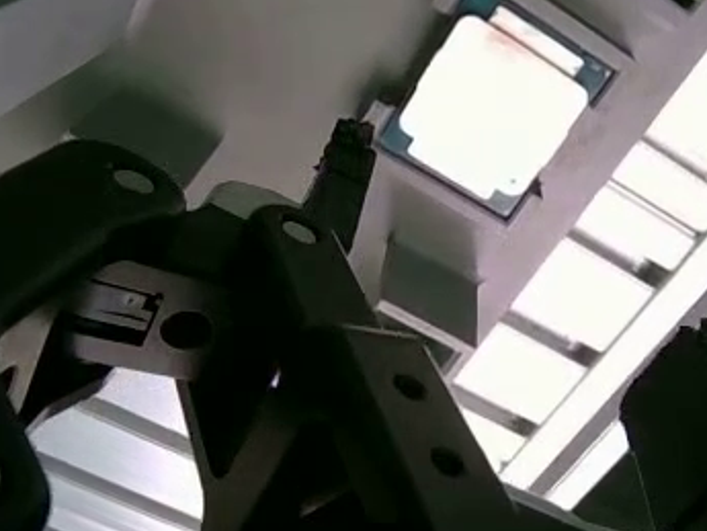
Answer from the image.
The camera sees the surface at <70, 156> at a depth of 4 in.
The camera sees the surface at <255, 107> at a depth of 10 in.
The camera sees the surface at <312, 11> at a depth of 9 in.
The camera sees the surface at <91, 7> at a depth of 8 in.
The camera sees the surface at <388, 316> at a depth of 9 in.
